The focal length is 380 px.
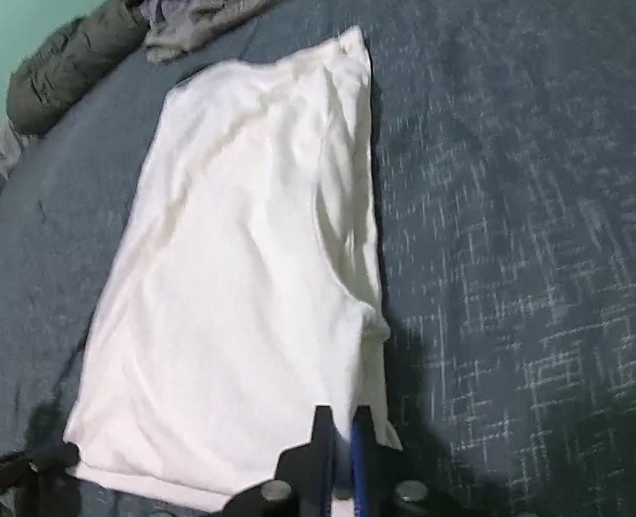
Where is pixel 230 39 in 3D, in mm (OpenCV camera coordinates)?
(-140, -353, 515)

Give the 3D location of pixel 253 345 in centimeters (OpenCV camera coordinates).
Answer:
(-3.0, 4.0, 17.0)

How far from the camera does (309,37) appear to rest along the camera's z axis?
15.45 inches

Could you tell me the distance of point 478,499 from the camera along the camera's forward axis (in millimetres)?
113

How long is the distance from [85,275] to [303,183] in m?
0.27

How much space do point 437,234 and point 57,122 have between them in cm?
125.7

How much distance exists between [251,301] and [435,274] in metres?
0.09

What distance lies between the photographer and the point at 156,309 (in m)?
0.21

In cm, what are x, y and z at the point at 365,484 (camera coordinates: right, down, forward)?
(1.1, 5.5, 8.0)

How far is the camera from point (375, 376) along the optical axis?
0.14 metres

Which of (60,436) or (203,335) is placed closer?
(203,335)

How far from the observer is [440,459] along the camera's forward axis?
0.422ft

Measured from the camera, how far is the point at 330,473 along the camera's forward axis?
88mm

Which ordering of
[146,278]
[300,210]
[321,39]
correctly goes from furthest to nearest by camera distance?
[321,39] > [146,278] > [300,210]

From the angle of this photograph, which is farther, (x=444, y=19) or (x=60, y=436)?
(x=444, y=19)

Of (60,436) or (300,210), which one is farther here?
(60,436)

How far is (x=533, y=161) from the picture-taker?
180 mm

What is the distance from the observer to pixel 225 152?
26.4 cm

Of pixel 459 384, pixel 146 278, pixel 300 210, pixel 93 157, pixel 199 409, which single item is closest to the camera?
pixel 459 384

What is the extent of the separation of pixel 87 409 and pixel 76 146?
24.54 inches

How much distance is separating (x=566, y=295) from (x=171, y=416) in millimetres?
199

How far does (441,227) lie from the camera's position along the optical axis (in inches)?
7.29

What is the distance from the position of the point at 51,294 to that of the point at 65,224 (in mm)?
117
